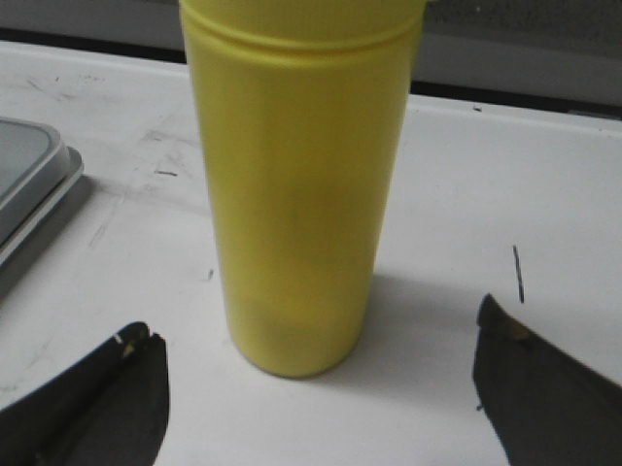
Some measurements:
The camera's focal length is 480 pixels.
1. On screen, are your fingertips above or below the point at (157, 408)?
Above.
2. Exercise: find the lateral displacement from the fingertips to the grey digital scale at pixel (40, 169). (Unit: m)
Left: 0.137 m.
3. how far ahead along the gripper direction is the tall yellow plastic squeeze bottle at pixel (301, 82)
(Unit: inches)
0.7 in.
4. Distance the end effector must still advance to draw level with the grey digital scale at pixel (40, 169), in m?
0.135 m.
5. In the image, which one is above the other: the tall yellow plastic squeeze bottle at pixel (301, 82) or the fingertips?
The tall yellow plastic squeeze bottle at pixel (301, 82).
